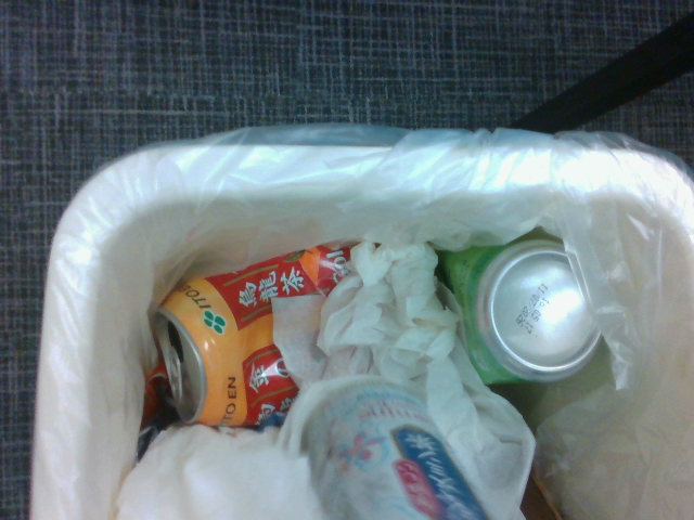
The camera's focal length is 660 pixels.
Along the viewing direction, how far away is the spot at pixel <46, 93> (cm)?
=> 61.9 cm
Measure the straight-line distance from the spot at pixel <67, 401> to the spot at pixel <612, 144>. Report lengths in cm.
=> 20.9 cm
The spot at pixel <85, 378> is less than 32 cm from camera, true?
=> Yes
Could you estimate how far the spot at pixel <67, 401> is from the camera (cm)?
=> 21.6 cm
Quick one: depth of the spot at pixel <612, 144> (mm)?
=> 242 mm
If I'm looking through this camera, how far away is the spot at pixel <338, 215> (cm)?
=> 24.9 cm
